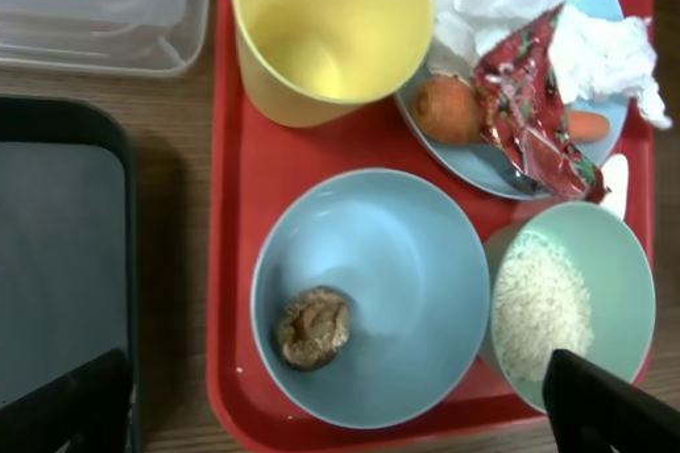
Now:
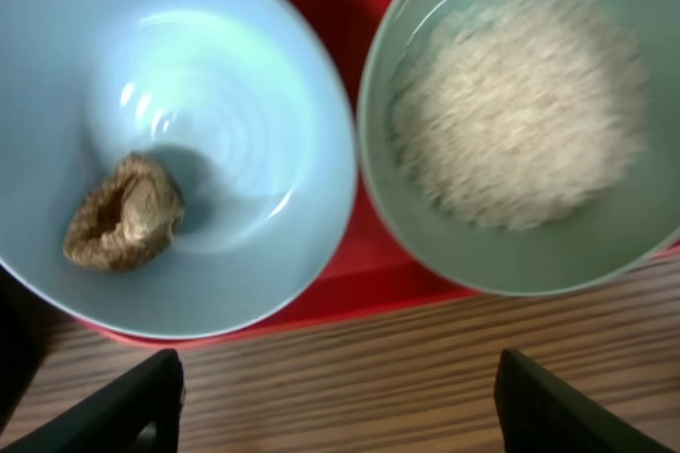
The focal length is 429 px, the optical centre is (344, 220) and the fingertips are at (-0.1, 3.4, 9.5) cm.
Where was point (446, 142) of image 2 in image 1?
[497, 316]
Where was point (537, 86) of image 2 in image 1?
[545, 291]
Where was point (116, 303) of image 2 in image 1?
[307, 392]
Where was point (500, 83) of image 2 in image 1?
[527, 286]
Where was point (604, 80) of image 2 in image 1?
[574, 295]
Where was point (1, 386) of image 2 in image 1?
out of view
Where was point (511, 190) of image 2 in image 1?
[532, 352]
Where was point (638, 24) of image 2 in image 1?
[588, 269]
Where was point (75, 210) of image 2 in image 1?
[272, 319]
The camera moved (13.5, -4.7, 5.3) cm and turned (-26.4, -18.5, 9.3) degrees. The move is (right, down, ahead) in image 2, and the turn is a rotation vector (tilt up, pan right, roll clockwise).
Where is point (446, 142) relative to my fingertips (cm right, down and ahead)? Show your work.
Same point in image 1: (497, 316)
Lens distortion: small
Without the rotation = (497, 316) rotated by (26.4, 18.5, -9.3) degrees = (687, 67)
Parallax in x = 687 − 446 = 241 px
Pixels from centre = 687 − 344 = 343 px
Depth = (focal length × move right − pixels from centre × move ahead) / parallax = (429 × 13.5 − 343 × 5.3) / 241 = (5791.5 − 1817.9) / 241 = 3973.6 / 241 = 16.5 cm
Right of the camera = (x − centre x) × depth / focal length = (446 − 344) × 16.5 / 429 = 3.9 cm
Down from the camera = (y − centre y) × depth / focal length = (142 − 220) × 16.5 / 429 = -3.0 cm
From the fingertips = (right, down, depth) − fingertips = (3.9, -3.0, 16.5) − (-0.1, 3.4, 9.5) = (4.0, -6.4, 7.0) cm
Between the fingers? no
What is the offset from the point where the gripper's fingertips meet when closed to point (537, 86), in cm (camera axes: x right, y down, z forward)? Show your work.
Same point in image 1: (545, 291)
Lens distortion: small
Without the rotation = (545, 291) rotated by (26.4, 18.5, -9.3) degrees = (768, 20)
Parallax in x = 768 − 537 = 231 px
Pixels from centre = 768 − 344 = 424 px
Depth = (focal length × move right − pixels from centre × move ahead) / parallax = (429 × 13.5 − 424 × 5.3) / 231 = (5791.5 − 2247.2) / 231 = 3544.3 / 231 = 15.3 cm
Right of the camera = (x − centre x) × depth / focal length = (537 − 344) × 15.3 / 429 = 6.9 cm
Down from the camera = (y − centre y) × depth / focal length = (86 − 220) × 15.3 / 429 = -4.8 cm
From the fingertips = (right, down, depth) − fingertips = (6.9, -4.8, 15.3) − (-0.1, 3.4, 9.5) = (7.0, -8.2, 5.8) cm
Between the fingers? no
